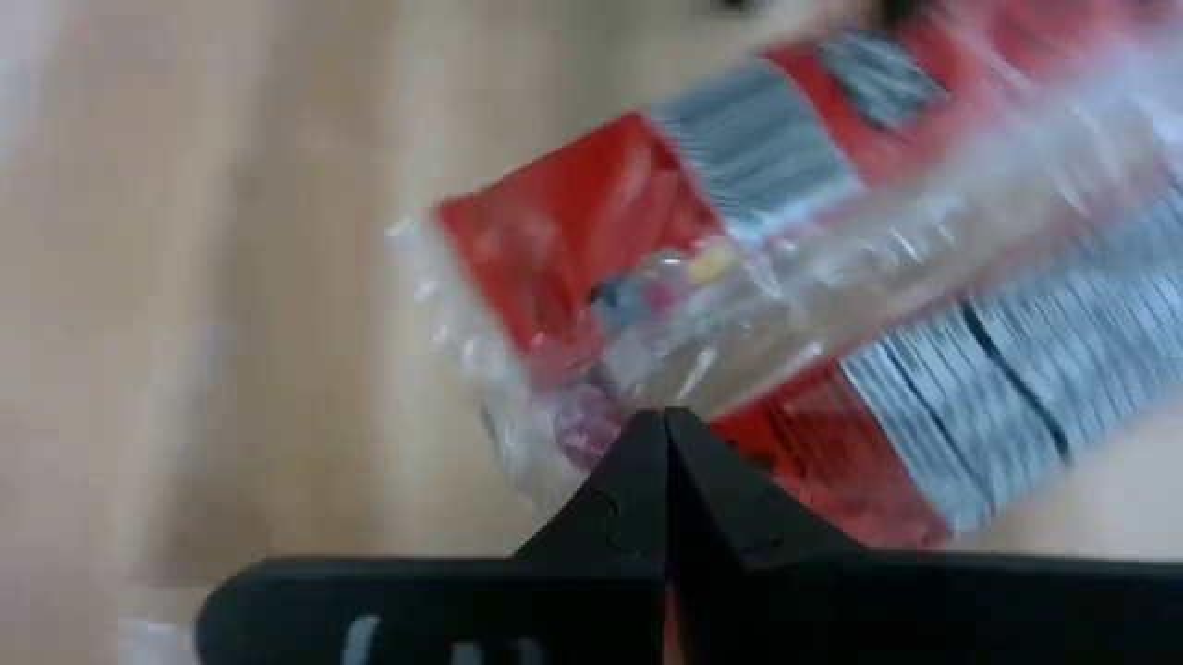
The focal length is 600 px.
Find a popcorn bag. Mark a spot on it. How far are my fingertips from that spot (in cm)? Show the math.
Where the fingertips would meet: pixel (657, 437), depth ≈ 10.9 cm
Popcorn bag: pixel (843, 255), depth ≈ 11.1 cm
Forward = object depth - fingertip depth = 11.1 - 10.9 = 0.2 cm
Right of the fingertips ≈ 3.5 cm
Down from the fingertips ≈ -3.3 cm
Total distance = sqrt(forward^2 + right^2 + down^2) = sqrt(0.2^2 + 3.5^2 + (-3.3)^2) = 4.8 cm
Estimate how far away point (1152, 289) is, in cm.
11.6
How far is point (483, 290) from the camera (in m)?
0.107
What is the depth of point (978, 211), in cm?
11.5
